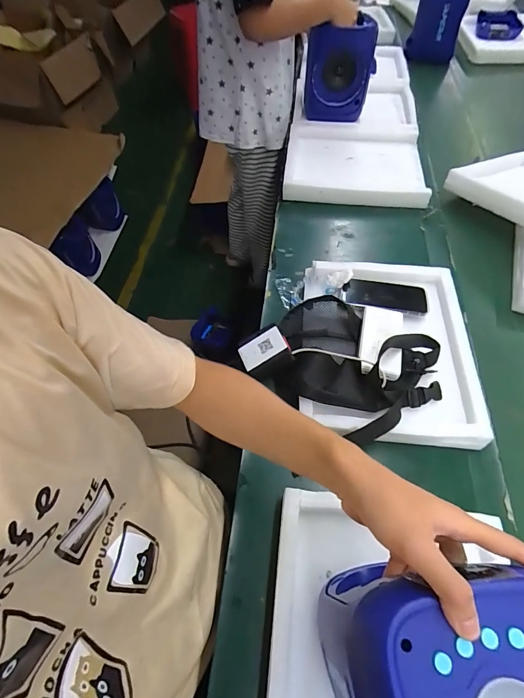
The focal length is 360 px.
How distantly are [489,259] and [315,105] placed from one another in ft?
2.16

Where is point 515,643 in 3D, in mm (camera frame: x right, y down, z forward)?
(167, 194, 239)

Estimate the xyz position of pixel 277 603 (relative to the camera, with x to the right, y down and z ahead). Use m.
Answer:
(0.020, 0.319, 0.454)

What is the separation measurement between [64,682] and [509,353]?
2.706ft

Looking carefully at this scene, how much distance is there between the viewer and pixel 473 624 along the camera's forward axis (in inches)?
9.29

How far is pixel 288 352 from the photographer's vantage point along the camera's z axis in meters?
0.61

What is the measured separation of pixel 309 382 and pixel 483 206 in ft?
2.15

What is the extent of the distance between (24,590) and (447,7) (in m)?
1.82

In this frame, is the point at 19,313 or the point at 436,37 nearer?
the point at 19,313

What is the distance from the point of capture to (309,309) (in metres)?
0.69

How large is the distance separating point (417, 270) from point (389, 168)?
420 mm

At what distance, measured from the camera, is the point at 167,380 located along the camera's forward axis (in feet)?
1.32

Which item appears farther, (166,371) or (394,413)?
(394,413)

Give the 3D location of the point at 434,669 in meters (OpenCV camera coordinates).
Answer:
(0.111, 0.207, 0.234)

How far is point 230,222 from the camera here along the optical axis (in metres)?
1.66

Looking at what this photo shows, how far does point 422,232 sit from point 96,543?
34.26 inches

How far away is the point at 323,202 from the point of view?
90.2cm

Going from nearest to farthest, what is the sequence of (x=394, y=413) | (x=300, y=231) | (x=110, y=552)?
(x=110, y=552)
(x=394, y=413)
(x=300, y=231)

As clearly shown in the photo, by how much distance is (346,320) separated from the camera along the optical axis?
26.90 inches

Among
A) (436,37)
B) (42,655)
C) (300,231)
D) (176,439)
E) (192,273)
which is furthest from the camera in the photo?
(192,273)

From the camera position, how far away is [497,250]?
2.640 feet

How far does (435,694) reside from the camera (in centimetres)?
23.0

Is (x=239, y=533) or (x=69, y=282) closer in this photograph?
(x=69, y=282)
